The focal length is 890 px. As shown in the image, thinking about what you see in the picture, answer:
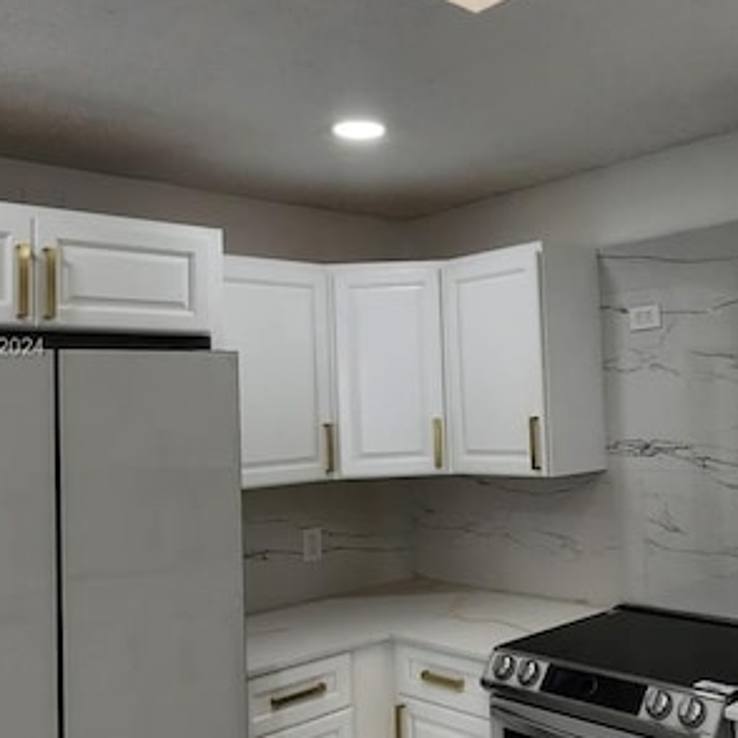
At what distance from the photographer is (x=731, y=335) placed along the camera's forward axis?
8.58ft

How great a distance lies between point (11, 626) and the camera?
2157 millimetres

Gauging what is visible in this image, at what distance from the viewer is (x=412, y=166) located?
3.06 meters

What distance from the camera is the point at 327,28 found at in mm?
1939

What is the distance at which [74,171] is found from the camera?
3.09 meters

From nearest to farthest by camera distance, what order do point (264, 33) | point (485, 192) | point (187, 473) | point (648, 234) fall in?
point (264, 33), point (187, 473), point (648, 234), point (485, 192)

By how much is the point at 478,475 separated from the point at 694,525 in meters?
0.83

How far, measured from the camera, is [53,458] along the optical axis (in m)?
2.24

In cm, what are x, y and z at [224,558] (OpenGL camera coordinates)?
(-36, -50, -248)

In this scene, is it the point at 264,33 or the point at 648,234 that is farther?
the point at 648,234

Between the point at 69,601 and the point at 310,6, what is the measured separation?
1444 mm

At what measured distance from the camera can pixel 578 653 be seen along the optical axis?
2444 mm

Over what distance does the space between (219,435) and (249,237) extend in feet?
4.03

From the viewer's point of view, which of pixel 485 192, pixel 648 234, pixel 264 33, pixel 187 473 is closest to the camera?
pixel 264 33

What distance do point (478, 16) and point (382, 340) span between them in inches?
61.5

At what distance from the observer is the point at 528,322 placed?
2909mm

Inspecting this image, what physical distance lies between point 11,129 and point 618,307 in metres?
1.92

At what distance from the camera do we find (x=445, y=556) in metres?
3.72

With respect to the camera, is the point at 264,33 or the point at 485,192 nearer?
the point at 264,33

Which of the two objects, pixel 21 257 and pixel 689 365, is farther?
pixel 689 365

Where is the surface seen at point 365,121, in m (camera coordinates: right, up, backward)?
(0.00, 0.71, -2.58)

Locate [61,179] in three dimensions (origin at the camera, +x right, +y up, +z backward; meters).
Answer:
(-0.95, 0.61, -3.07)

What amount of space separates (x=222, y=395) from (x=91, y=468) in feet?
1.25
